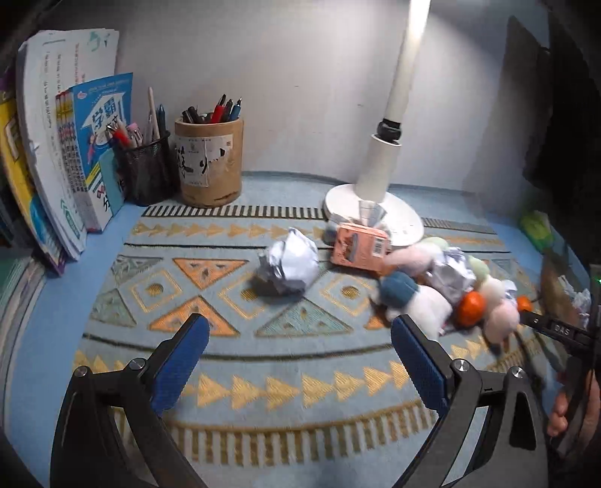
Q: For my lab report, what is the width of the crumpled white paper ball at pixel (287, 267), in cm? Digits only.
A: 6.8
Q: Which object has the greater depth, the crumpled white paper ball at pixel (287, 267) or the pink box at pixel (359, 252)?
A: pink box
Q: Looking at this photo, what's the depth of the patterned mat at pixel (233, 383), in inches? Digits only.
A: 5.9
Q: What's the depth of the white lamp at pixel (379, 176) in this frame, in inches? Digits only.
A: 12.5
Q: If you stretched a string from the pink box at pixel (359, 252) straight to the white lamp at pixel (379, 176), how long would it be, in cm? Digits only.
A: 14.7
